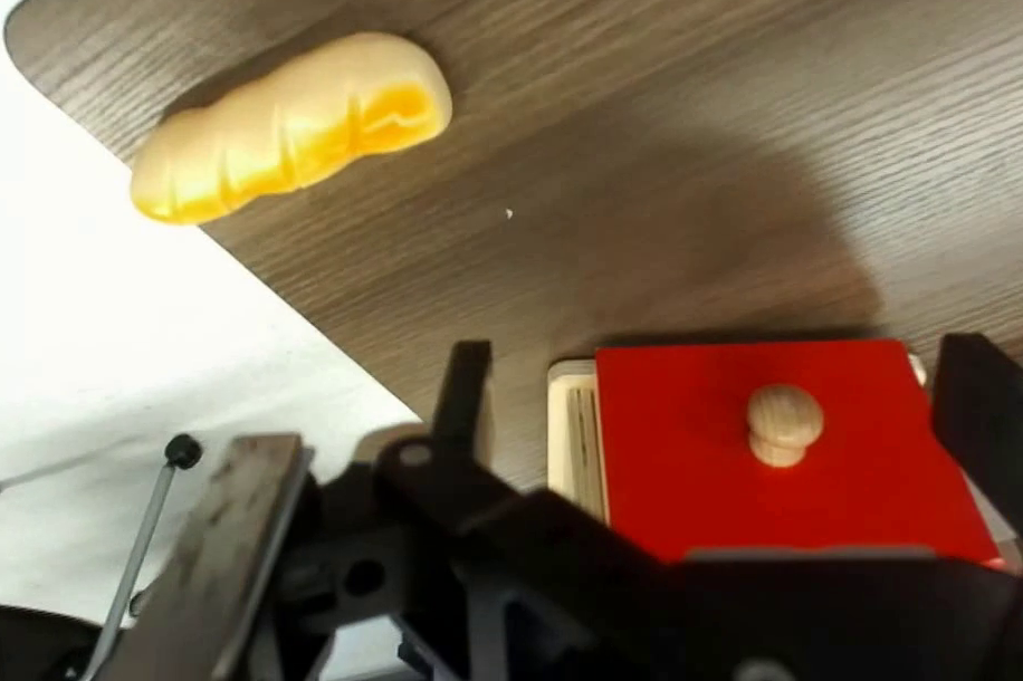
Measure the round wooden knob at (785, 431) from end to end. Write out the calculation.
Real size ≈ 2.7 cm
Edge pixels: (785, 385), (785, 466)
Size in pixels = 466 − 385 = 81 px
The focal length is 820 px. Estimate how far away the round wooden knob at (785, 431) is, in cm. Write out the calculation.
Depth = focal length × real size ÷ size in pixels = 820 × 2.7 ÷ 81 = 27.3 cm
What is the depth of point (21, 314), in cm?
133.0
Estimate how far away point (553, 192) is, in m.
0.279
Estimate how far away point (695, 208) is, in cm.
28.3
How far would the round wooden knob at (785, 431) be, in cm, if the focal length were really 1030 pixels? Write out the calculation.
Depth = focal length × real size ÷ size in pixels = 1030 × 2.7 ÷ 81 = 34.3 cm
